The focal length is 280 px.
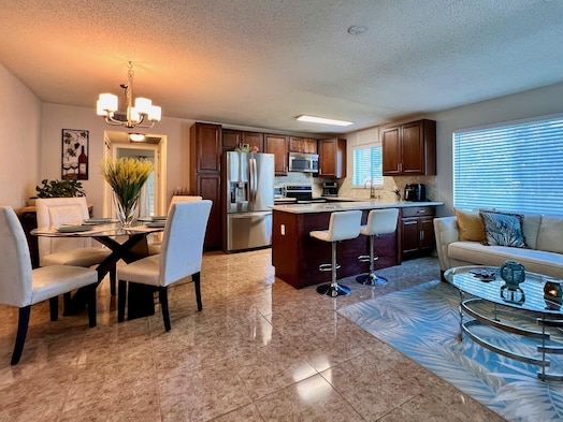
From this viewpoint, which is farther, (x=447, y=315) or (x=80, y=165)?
(x=80, y=165)

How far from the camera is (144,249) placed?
10.2 feet

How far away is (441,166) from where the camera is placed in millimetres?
4456

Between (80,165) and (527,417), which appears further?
(80,165)

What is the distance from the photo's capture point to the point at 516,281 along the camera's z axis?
196 centimetres

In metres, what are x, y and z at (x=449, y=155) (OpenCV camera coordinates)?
(2.67, -0.88, 4.32)

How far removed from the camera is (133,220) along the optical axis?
2.92 metres

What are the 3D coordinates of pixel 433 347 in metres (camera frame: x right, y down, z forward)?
(1.11, 0.99, 1.98)

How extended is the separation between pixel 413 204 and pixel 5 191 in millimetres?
5009

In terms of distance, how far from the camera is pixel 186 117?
517 centimetres

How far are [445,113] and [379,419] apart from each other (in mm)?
4486

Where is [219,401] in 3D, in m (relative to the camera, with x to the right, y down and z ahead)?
(-0.33, 1.04, 1.56)

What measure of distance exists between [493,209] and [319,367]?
125 inches

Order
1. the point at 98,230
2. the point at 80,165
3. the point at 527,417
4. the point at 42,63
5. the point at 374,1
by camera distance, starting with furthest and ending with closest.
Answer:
the point at 80,165, the point at 42,63, the point at 98,230, the point at 374,1, the point at 527,417

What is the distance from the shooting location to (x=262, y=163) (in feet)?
17.2

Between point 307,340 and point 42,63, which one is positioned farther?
point 42,63

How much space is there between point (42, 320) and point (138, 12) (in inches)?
103

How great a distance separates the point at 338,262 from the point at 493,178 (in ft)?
8.33

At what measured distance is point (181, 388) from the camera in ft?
5.50

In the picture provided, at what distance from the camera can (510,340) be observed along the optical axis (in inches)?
79.7

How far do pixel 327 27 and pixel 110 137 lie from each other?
5.54 meters

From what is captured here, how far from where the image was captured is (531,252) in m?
2.76

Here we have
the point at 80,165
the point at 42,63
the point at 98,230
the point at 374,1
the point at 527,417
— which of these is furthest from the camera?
the point at 80,165
